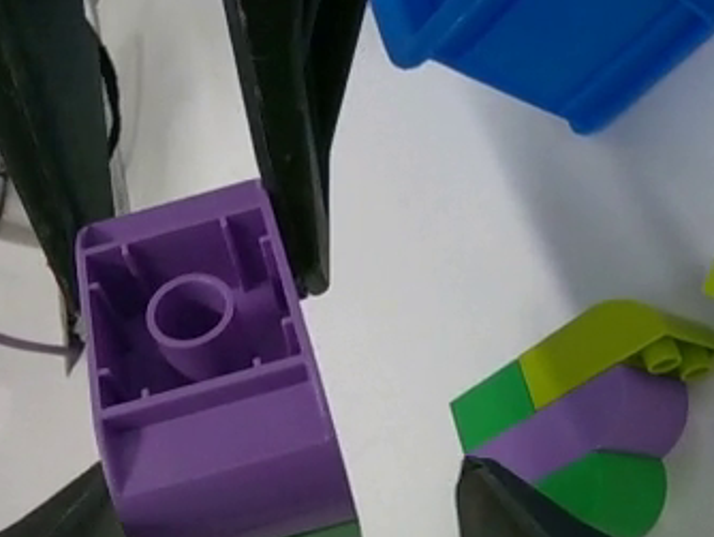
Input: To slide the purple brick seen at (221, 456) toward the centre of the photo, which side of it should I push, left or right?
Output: Left.
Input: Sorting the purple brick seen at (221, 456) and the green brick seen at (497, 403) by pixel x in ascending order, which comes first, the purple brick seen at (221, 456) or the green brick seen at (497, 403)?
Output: The purple brick.
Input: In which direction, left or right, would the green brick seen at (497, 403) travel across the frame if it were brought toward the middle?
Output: Left.
